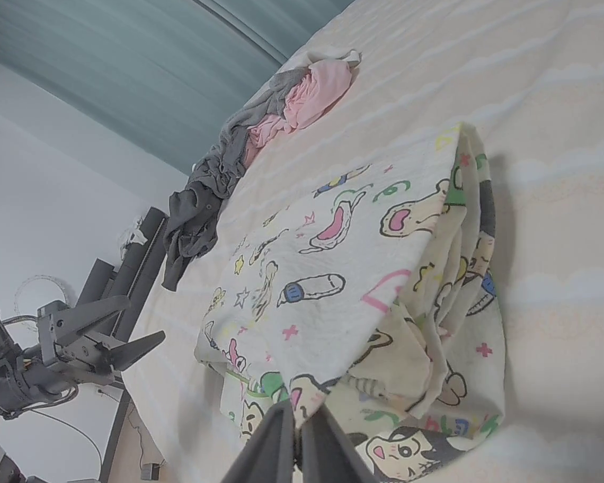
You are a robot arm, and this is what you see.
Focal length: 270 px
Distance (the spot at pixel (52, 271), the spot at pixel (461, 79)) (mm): 2776
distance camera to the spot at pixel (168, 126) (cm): 200.2
